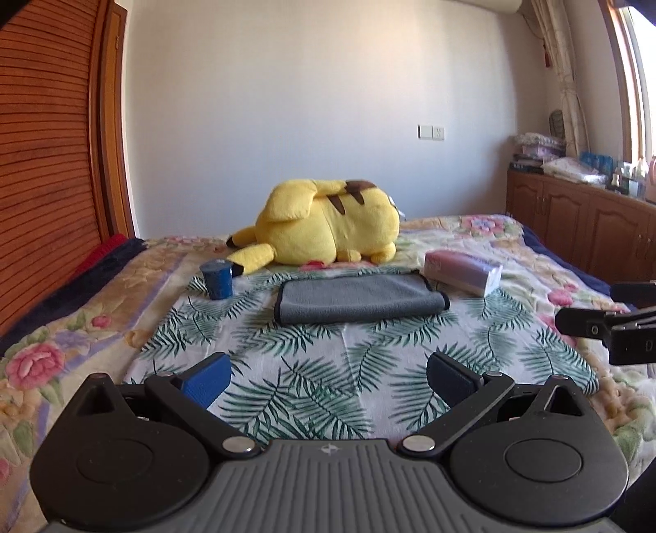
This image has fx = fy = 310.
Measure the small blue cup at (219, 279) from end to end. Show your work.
Actual span: about 8.2 cm
Edges: (214, 259), (224, 299)
Span in the image = sqrt((224 - 214)^2 + (299 - 259)^2) = 41 px
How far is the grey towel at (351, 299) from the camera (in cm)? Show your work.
Actual span: about 28.5 cm
Edges: (275, 305), (442, 293)
Span in the image = sqrt((442 - 275)^2 + (305 - 293)^2) = 167 px
Distance from the camera = focal length * actual span / span in the image = 310 * 28.5 / 167 = 52.9 cm
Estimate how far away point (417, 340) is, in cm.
44.1
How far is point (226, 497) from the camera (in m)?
0.043
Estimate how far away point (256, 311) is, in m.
0.536
